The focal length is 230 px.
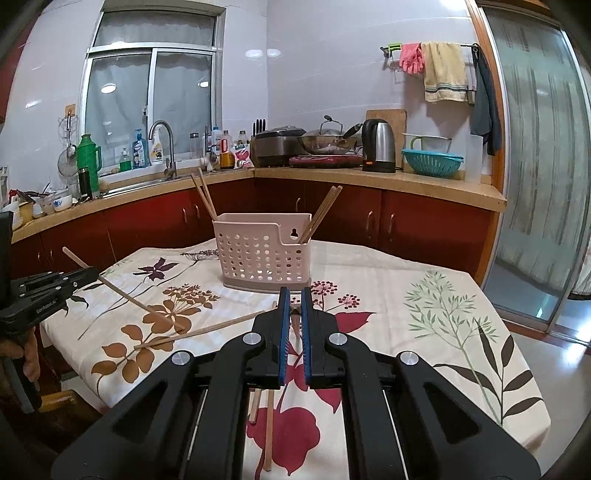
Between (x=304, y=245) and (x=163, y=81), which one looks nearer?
(x=304, y=245)

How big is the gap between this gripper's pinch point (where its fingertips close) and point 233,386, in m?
0.077

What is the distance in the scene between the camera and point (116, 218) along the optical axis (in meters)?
0.721

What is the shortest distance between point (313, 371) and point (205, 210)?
1.072 m

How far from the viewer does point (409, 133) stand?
1051 mm

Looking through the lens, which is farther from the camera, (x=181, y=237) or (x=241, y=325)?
(x=181, y=237)

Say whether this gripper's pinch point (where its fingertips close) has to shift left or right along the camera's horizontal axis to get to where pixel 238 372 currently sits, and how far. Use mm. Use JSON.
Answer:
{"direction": "left", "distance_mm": 20}

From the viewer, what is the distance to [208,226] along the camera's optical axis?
1.058 metres

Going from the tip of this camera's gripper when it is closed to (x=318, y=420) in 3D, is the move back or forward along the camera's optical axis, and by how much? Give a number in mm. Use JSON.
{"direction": "forward", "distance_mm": 67}

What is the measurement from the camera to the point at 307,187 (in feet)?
3.125

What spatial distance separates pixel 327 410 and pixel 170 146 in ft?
4.914

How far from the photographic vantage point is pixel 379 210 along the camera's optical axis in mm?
742

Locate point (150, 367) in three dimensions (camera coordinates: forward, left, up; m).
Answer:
(0.249, 0.218, -0.194)

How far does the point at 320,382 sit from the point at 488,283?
1634mm

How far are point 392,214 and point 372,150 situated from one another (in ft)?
1.004

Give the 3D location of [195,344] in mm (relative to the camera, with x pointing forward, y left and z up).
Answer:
(306, 159, -168)

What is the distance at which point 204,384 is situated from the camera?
63 mm

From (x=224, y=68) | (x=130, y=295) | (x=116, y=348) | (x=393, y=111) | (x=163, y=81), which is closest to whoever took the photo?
(x=116, y=348)

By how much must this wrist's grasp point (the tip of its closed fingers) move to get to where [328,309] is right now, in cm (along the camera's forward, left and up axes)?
(26.6, -5.7, -9.2)

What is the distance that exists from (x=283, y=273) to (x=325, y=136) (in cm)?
84.1

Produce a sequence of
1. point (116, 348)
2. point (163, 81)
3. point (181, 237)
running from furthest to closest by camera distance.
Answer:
point (163, 81), point (181, 237), point (116, 348)

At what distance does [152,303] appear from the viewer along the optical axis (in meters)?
0.397

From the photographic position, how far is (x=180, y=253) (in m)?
0.634

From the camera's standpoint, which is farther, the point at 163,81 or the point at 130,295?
the point at 163,81

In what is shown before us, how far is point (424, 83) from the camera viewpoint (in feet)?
2.721

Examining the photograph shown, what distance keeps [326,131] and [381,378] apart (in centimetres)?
112.2

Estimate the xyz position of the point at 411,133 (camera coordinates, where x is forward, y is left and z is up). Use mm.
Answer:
(1041, -635, 574)
